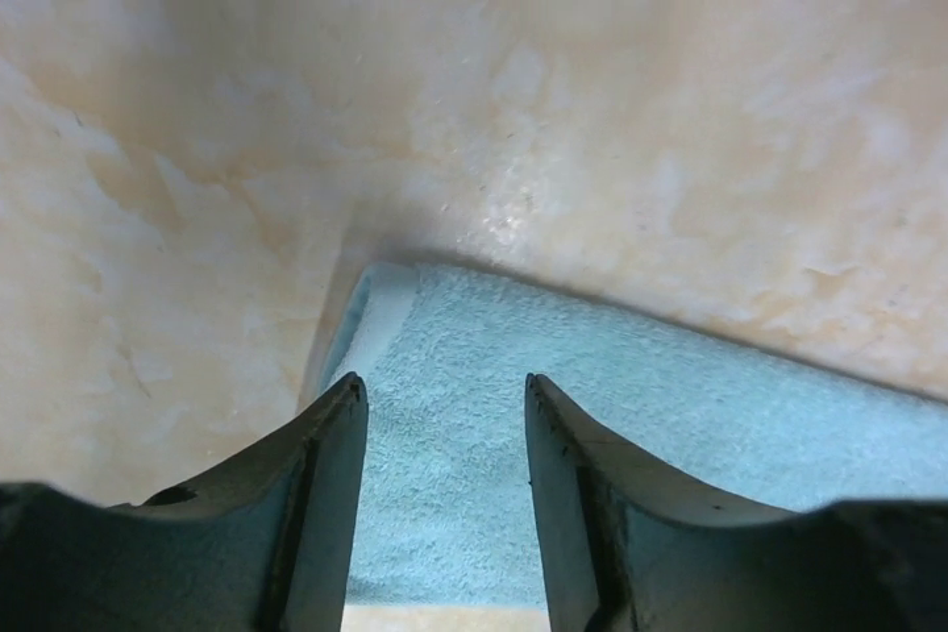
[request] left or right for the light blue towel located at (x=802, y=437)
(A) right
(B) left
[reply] (A)
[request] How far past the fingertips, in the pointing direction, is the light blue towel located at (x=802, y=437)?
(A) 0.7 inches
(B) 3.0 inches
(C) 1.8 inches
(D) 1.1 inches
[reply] (C)
